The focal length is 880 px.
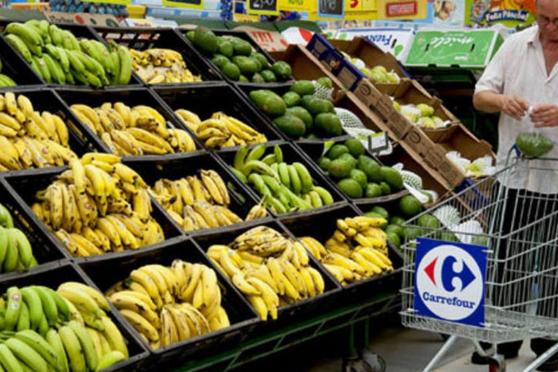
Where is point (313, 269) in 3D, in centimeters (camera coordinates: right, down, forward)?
(17, 41, 436)

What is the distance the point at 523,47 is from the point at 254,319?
6.10 feet

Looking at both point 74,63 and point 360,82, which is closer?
point 74,63

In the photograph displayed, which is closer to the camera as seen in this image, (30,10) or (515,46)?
(515,46)

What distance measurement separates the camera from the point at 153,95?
16.1 feet

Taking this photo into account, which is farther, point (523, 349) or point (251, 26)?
point (251, 26)

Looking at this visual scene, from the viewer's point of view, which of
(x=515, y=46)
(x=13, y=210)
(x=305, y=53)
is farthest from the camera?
(x=305, y=53)

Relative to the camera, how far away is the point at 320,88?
5.98m

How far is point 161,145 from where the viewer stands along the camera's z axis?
455 cm

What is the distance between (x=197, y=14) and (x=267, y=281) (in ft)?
32.2

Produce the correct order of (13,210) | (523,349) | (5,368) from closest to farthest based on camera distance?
(5,368) → (13,210) → (523,349)

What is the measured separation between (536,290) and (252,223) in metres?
1.41

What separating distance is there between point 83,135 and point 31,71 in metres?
0.46

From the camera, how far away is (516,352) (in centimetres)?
513

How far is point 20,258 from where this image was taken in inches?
131

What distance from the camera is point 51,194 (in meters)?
3.71

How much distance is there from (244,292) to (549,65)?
1821mm

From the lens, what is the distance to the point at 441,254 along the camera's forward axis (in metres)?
3.67

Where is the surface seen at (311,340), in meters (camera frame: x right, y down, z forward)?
(0.20, 0.96, 5.50)

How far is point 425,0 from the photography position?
11.9 metres

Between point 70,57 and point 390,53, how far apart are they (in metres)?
3.66

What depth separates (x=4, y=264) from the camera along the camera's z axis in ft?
10.9

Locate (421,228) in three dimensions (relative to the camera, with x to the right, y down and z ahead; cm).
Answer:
(60, 18, 369)
